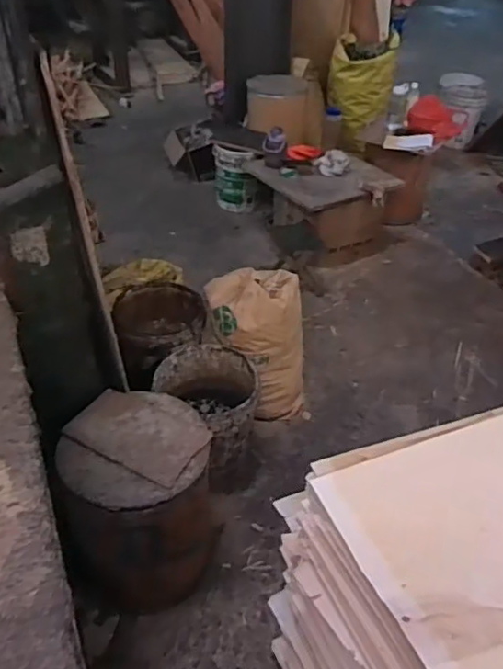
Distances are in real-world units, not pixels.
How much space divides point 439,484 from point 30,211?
3.073ft

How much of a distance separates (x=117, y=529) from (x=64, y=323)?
0.49 metres

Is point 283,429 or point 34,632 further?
point 283,429

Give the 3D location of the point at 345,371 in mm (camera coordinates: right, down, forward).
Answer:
(360, 142, 2212)

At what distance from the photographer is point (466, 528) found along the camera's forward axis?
2.671 ft

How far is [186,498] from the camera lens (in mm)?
1318

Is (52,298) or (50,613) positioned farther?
(52,298)

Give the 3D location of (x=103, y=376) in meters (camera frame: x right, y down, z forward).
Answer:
(-0.380, 0.107, 1.496)

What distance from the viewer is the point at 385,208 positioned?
111.25 inches

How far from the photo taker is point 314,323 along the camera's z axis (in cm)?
247.7

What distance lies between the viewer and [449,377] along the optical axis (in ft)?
7.28

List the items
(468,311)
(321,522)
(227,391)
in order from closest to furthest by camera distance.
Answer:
(321,522) < (227,391) < (468,311)

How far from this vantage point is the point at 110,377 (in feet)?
4.93

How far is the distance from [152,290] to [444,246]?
4.957 feet

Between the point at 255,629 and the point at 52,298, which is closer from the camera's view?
the point at 52,298

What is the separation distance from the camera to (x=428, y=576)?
2.470 feet

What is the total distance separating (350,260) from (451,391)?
954 mm

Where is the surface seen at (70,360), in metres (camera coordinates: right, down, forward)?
(-0.444, 0.064, 1.431)

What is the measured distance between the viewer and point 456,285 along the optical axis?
8.896 feet

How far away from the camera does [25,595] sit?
2.446 feet

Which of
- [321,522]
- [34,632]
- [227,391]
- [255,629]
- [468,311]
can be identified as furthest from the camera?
[468,311]

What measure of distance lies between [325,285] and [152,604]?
1.70 m

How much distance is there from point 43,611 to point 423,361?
1.82m
